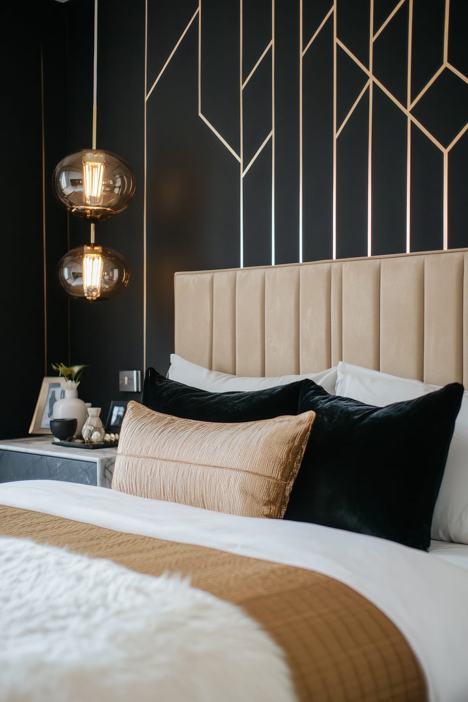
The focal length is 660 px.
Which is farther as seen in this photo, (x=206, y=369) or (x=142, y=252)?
(x=142, y=252)

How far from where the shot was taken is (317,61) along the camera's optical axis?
256 cm

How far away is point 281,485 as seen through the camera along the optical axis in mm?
1592

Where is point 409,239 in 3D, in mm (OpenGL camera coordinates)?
(615, 391, -2297)

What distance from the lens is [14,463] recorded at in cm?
284

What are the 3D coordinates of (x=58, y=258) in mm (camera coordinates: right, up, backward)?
(-943, 496, -3520)

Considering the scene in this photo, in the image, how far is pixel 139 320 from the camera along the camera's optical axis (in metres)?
3.21

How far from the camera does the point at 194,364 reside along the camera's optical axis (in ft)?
8.66

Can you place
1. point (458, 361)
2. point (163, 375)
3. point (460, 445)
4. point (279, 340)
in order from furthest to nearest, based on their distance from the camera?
point (163, 375) → point (279, 340) → point (458, 361) → point (460, 445)

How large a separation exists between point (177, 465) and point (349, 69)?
1.64 m

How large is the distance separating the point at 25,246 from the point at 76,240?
0.29 meters

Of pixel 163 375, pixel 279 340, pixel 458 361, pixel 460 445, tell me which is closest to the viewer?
pixel 460 445

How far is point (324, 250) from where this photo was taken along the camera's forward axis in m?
2.54

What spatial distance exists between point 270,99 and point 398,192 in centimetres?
75

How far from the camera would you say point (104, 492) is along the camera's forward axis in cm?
189

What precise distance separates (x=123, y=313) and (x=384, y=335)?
4.96 feet

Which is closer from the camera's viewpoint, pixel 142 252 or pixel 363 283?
pixel 363 283

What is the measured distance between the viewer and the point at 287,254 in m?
2.65

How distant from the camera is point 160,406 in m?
2.13

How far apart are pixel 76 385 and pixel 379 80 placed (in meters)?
1.84

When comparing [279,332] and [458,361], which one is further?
[279,332]

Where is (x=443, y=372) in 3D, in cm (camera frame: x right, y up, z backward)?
(66, -7, -208)

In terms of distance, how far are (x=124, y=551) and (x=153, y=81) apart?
2496 mm
